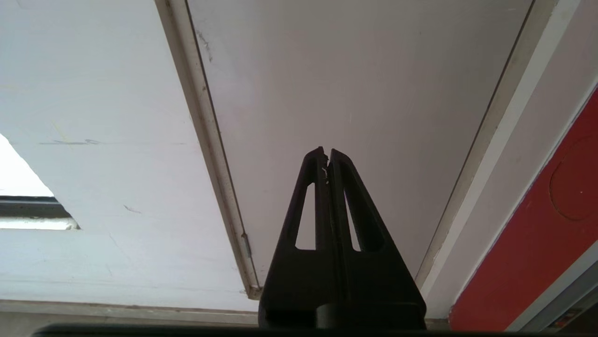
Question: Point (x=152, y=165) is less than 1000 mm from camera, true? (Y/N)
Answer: Y

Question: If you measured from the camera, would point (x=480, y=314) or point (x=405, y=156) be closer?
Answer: Point (x=405, y=156)

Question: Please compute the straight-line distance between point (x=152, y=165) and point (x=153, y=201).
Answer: Approx. 125 mm

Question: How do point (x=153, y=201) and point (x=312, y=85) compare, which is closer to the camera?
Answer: Point (x=312, y=85)

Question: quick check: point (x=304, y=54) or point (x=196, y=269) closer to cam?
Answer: Point (x=304, y=54)

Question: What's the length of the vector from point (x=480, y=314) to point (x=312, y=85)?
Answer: Approx. 743 mm

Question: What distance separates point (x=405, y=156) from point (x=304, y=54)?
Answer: Approx. 294 mm

